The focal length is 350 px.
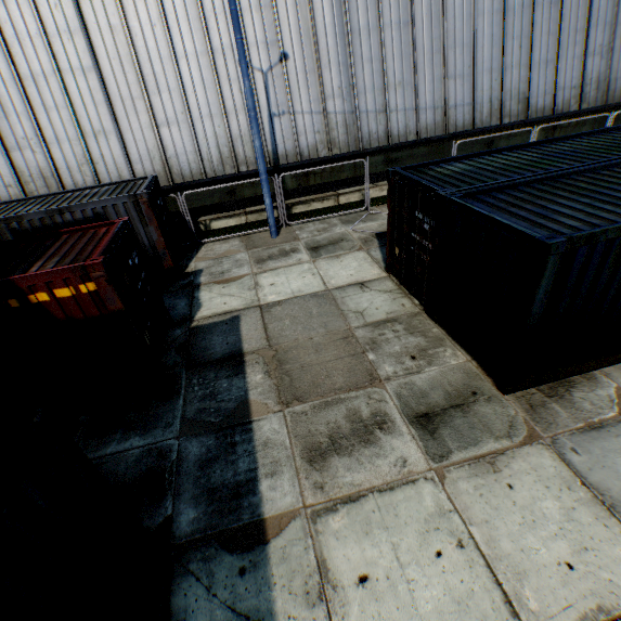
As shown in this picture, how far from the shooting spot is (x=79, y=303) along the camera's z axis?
6475 mm

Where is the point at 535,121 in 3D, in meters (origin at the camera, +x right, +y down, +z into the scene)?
(11.19, -9.37, 17.53)

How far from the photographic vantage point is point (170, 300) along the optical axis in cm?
1073

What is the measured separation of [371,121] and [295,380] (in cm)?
1361

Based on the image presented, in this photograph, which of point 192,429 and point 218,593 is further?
point 192,429

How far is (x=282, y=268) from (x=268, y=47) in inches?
381

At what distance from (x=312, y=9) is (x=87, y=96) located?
966 centimetres

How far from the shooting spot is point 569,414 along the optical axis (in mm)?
5995

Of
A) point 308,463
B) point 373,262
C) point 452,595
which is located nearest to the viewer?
point 452,595

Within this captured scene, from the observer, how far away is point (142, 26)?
1306cm

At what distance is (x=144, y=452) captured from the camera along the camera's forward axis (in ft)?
20.5

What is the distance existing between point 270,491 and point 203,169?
45.0 ft

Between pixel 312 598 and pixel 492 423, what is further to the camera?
pixel 492 423

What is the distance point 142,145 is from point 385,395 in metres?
14.2

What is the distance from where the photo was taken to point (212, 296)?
1065 cm

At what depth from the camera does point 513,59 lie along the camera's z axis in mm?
16307

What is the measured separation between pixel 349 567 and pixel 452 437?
261cm

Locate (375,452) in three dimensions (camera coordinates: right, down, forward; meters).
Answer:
(1.07, 2.36, 5.79)

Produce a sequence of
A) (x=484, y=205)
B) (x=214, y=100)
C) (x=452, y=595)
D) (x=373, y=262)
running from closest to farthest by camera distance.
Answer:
(x=452, y=595)
(x=484, y=205)
(x=373, y=262)
(x=214, y=100)

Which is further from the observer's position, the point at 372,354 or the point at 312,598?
the point at 372,354

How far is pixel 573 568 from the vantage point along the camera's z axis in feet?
14.0

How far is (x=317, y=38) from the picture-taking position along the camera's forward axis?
14.4 metres

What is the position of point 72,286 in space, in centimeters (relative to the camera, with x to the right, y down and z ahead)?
(-440, -43, 628)
